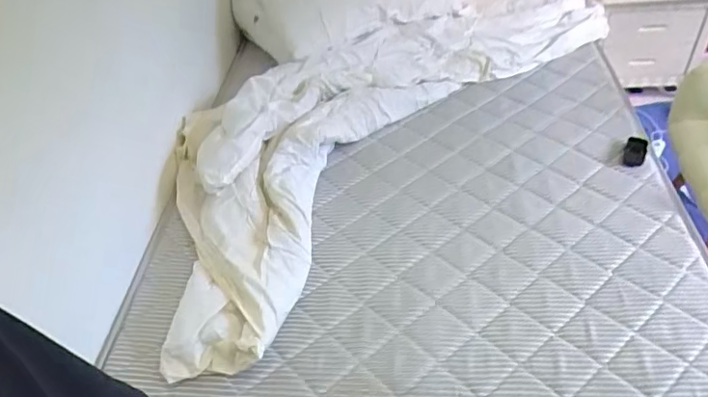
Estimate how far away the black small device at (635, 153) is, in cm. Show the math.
Edge pixels: (634, 136), (634, 167)
Actual size ≈ 8.0 cm
Size in pixels = 167 - 136 = 31 px
Focal length ≈ 540 px
Distance = focal length * actual size / size in pixels = 540 * 8.0 / 31 = 139.4 cm
